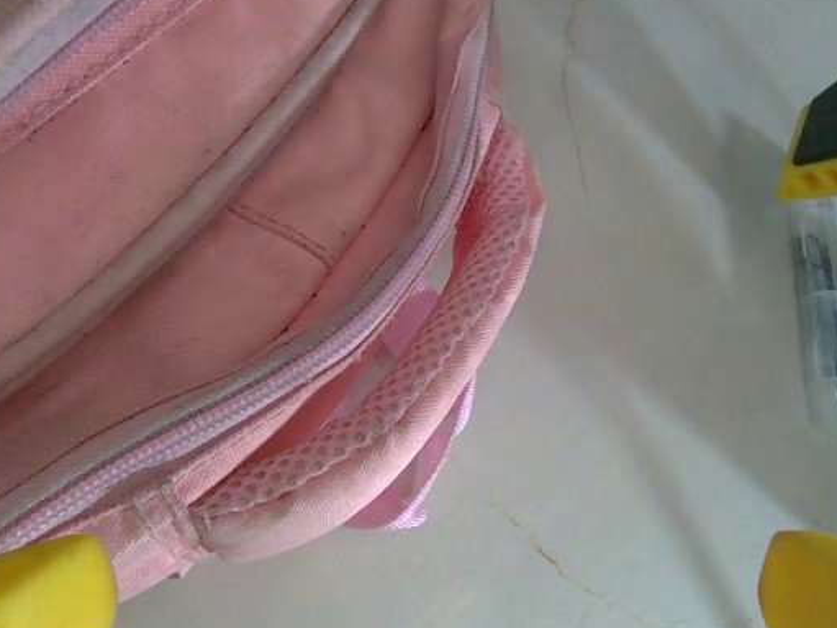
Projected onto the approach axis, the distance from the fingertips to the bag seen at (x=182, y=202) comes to 0.059 meters.
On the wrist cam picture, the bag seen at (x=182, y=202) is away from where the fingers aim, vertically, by 0.037 meters up.
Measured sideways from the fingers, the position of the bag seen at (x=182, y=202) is 0.052 meters to the left.
